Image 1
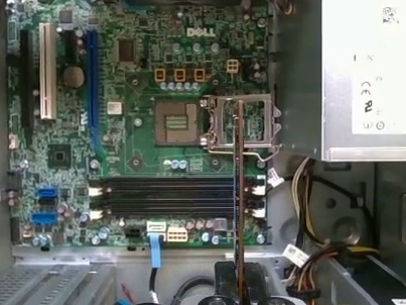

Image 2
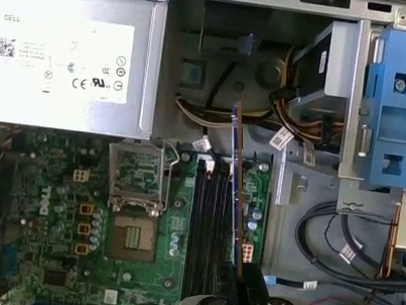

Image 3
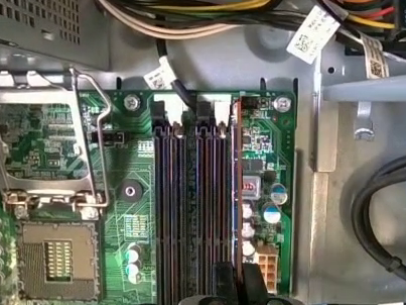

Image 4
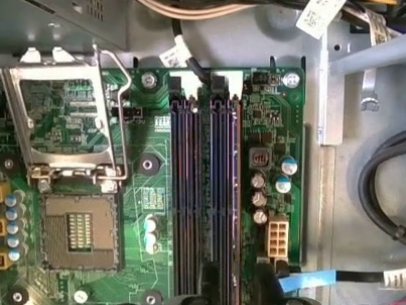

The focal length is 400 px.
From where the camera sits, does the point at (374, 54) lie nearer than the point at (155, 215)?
yes
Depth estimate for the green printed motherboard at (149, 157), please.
209 millimeters
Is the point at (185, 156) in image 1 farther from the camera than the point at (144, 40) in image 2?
yes
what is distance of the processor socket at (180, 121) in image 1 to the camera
374 millimeters
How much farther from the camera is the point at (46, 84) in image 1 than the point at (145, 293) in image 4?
142 millimeters
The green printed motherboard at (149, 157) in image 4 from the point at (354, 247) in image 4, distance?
127 millimeters
